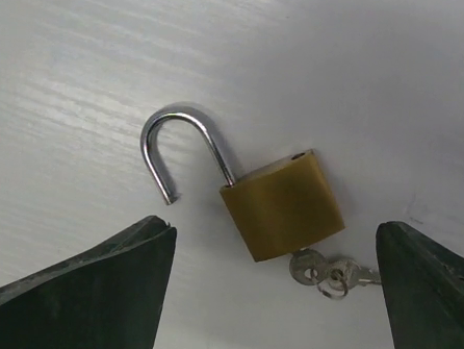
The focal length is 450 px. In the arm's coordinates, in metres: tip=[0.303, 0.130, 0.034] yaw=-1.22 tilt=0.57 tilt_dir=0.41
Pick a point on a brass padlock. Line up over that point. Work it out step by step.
Brass padlock: at (280, 208)
Spot straight below the gripper: (275, 212)
Offset right in the image ≈ 0.003 m
Offset up in the image ≈ 0.001 m
Image right, in the arm's axes = (cos(yaw), sin(yaw)) = (cos(-1.22), sin(-1.22)) = (0.344, -0.939)
Image up, in the arm's axes = (-sin(yaw), cos(yaw)) = (0.939, 0.344)
Move = offset right * image right + offset up * image up = 0.003 * (0.344, -0.939) + 0.001 * (0.939, 0.344) = (0.002, -0.002) m
Goal = tip + move = (0.303, 0.130) + (0.002, -0.002) = (0.305, 0.128) m
Length of the move = sqrt(0.002^2 + (-0.002)^2) = 0.003 m
Lined up before moving (within 0.02 m)? 0.003 < 0.02, so yes
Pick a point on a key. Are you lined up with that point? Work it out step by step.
Key: at (333, 274)
Spot straight below the gripper: (275, 212)
Offset right in the image ≈ 0.023 m
Offset up in the image ≈ -0.031 m
Image right, in the arm's axes = (cos(yaw), sin(yaw)) = (cos(-1.22), sin(-1.22)) = (0.344, -0.939)
Image up, in the arm's axes = (-sin(yaw), cos(yaw)) = (0.939, 0.344)
Move = offset right * image right + offset up * image up = 0.023 * (0.344, -0.939) + (-0.031) * (0.939, 0.344) = (-0.021, -0.032) m
Goal = tip + move = (0.303, 0.130) + (-0.021, -0.032) = (0.282, 0.098) m
Length of the move = sqrt((-0.021)^2 + (-0.032)^2) = 0.038 m
Lined up (within 0.02 m)? 0.038 >= 0.02, so no
